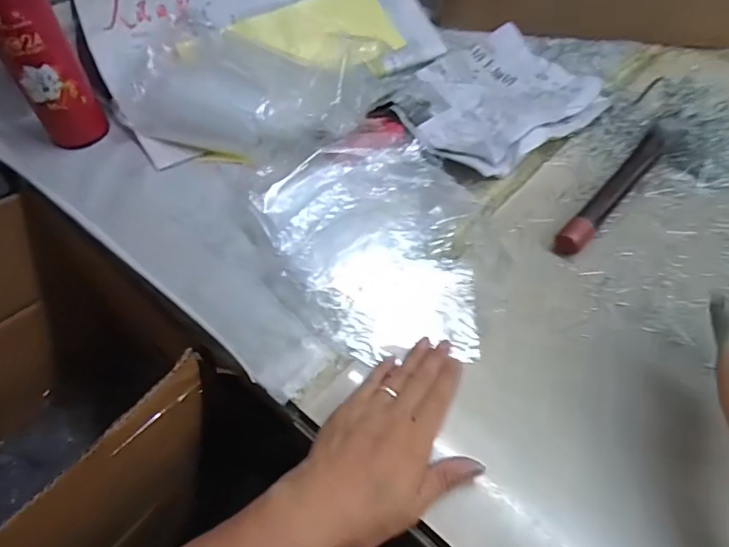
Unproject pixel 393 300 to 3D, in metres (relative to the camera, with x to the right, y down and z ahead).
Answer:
(0.026, 0.024, 0.420)

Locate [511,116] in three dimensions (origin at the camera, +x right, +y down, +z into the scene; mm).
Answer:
(177, -189, 570)

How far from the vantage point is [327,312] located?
41.4cm

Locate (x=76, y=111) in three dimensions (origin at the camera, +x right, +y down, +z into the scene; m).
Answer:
(-0.317, -0.178, 0.523)

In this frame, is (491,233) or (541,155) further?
(541,155)

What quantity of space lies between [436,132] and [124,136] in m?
0.370

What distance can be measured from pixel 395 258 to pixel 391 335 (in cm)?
8.3

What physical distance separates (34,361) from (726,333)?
80.6cm

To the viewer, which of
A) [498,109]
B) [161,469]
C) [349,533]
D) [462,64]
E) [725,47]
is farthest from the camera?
[725,47]

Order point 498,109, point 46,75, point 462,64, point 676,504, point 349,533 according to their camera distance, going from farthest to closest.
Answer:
point 462,64
point 498,109
point 46,75
point 676,504
point 349,533

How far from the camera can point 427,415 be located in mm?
336

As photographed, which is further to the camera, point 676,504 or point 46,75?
point 46,75

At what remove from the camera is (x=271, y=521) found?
11.54 inches

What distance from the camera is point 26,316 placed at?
0.641 m

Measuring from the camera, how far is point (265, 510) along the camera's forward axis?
299 millimetres

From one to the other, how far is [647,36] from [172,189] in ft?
2.366

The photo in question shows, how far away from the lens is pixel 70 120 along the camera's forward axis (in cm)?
52.7

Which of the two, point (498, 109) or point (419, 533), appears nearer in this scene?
point (419, 533)

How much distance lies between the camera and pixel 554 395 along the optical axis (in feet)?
1.271

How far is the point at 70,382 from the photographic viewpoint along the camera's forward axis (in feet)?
2.411

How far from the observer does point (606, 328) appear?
412 millimetres

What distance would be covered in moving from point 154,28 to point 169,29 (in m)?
0.018

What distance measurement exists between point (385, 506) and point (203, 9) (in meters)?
0.649
